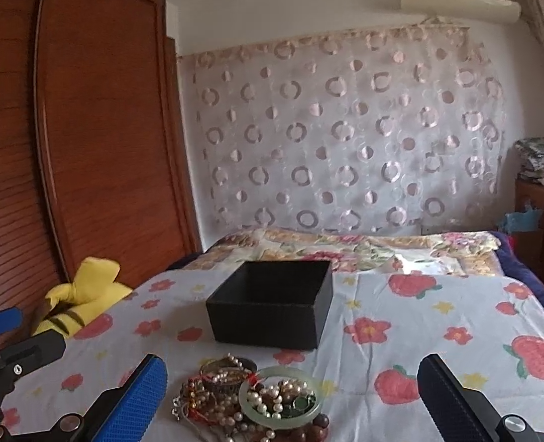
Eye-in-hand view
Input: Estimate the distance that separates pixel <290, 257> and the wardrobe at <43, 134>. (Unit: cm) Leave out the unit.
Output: 107.7
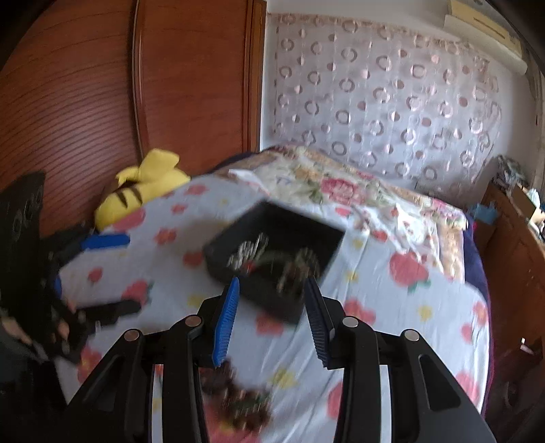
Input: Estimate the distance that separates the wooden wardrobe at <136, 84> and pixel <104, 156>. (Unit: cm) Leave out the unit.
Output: 30.9
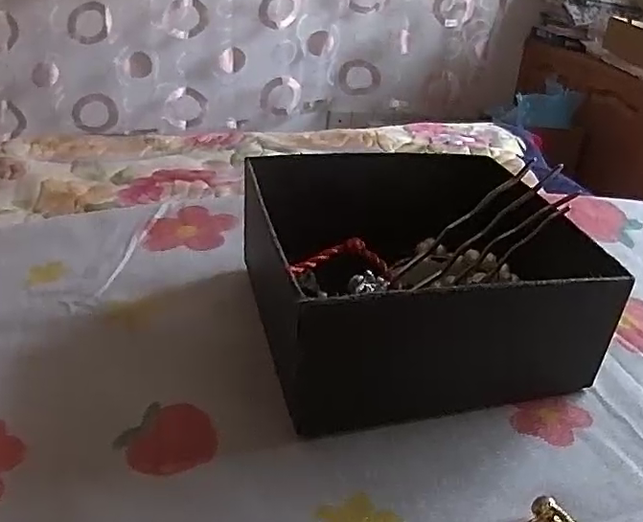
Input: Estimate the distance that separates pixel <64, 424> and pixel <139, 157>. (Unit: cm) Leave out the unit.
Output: 111.3
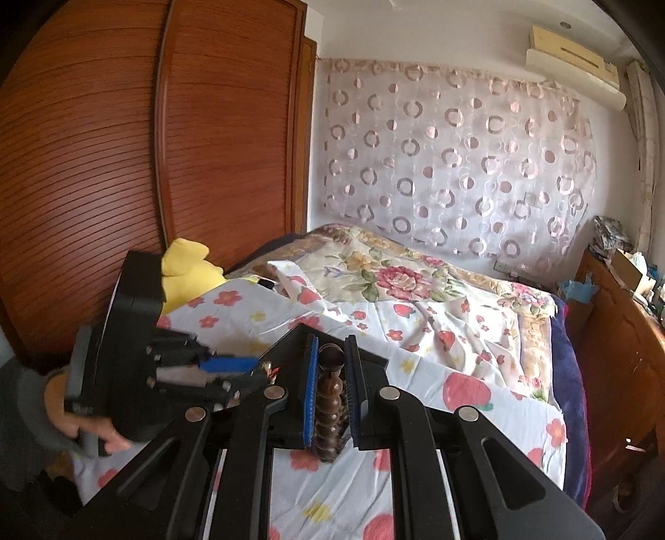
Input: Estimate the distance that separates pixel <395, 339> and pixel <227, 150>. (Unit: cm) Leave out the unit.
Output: 94.2
